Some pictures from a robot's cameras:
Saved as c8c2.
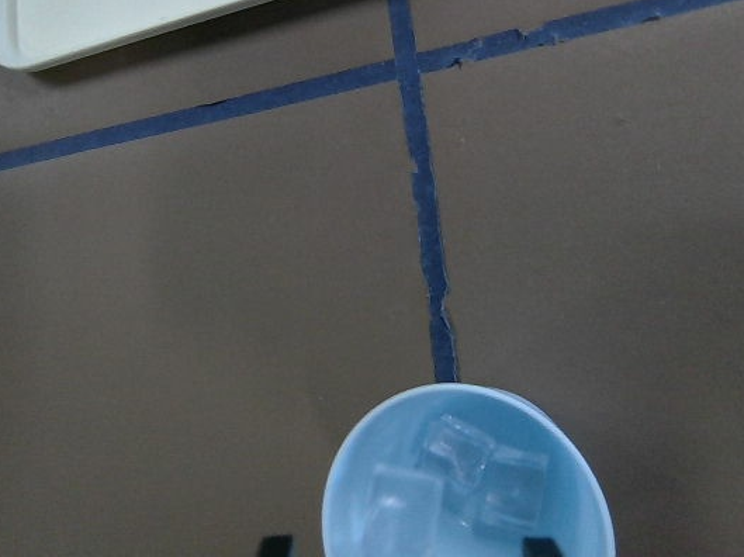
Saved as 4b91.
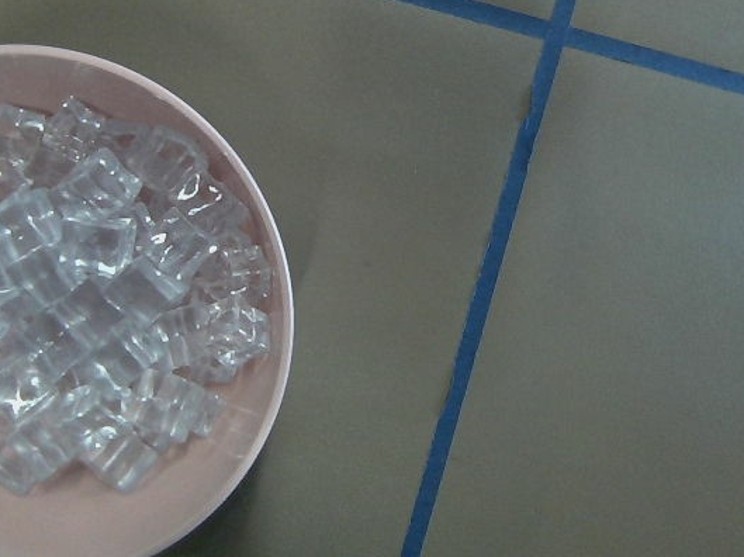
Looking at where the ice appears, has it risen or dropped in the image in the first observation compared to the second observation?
Dropped
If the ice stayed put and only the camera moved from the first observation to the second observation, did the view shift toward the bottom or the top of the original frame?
The bottom
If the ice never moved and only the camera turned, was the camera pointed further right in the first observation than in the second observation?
No
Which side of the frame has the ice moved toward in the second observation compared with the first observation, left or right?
Left
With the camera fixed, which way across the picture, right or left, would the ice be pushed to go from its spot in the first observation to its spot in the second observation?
Left
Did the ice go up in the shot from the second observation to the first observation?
No
